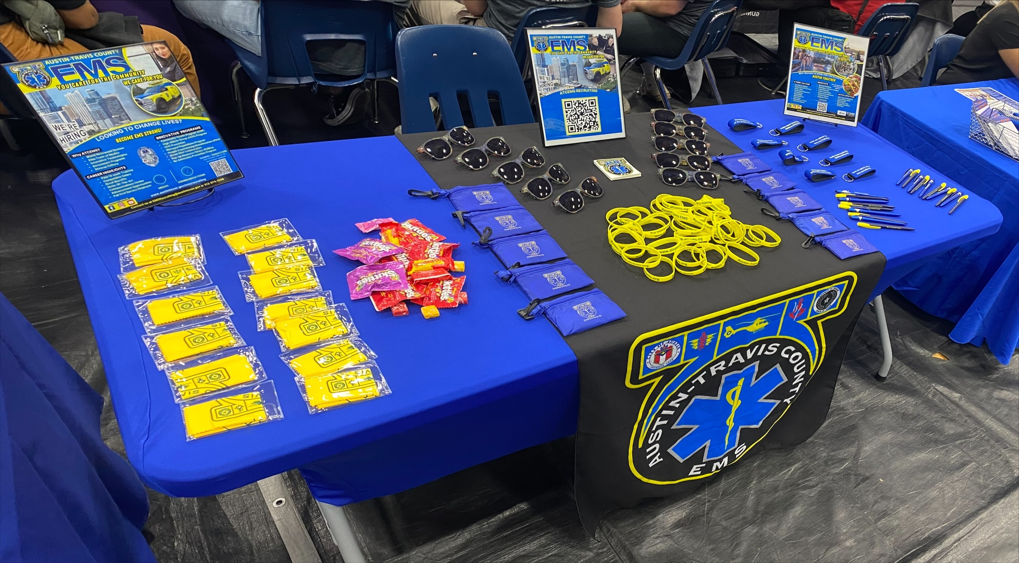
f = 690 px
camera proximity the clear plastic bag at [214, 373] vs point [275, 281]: The clear plastic bag at [214, 373].
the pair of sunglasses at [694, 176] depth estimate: 145 cm.
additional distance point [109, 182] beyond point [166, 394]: 21 cm.
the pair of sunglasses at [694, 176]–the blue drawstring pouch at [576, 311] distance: 55 cm.
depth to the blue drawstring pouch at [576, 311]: 106 cm.
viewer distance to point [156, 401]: 87 cm.
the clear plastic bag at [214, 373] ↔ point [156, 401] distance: 7 cm.
